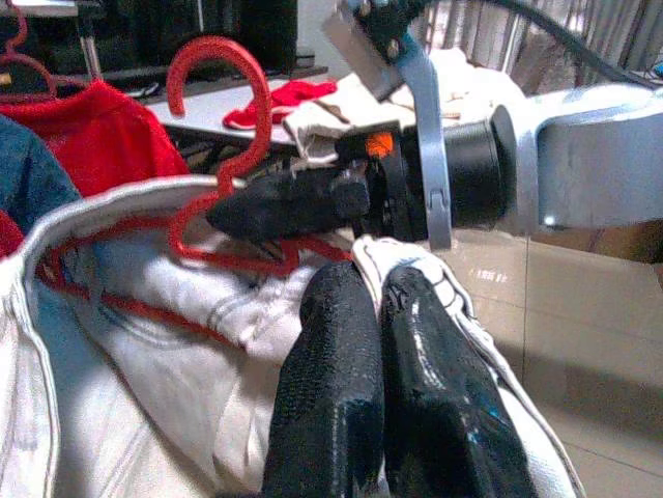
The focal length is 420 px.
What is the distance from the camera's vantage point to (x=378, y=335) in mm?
71

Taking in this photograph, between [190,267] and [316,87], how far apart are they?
77.9cm

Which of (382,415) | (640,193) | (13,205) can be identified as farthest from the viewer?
(13,205)

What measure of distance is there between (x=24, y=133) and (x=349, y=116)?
45.5 cm

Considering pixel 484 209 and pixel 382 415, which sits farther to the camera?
pixel 484 209

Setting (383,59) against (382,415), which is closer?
(382,415)

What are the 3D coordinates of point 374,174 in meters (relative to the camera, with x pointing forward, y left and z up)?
(0.180, -0.017, 0.031)

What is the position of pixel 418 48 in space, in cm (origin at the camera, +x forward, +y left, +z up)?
(16.6, -3.3, 7.9)

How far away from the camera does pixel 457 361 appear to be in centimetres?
6.5

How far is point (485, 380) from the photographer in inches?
2.51

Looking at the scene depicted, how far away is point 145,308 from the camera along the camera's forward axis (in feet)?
0.676

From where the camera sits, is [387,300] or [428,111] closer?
[387,300]

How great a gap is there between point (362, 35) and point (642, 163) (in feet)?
0.393

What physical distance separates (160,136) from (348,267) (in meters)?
0.698

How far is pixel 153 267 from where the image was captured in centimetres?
20.1

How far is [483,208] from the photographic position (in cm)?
18.6

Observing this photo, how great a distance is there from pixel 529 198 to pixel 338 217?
8.0 cm

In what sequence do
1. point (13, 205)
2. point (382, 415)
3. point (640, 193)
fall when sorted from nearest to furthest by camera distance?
point (382, 415) → point (640, 193) → point (13, 205)

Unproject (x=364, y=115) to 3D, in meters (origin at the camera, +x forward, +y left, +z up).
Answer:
(0.720, -0.050, 0.226)

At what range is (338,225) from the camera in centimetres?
18.5

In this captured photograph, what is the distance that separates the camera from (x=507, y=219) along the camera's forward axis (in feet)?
0.615

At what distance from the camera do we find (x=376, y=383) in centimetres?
6.1
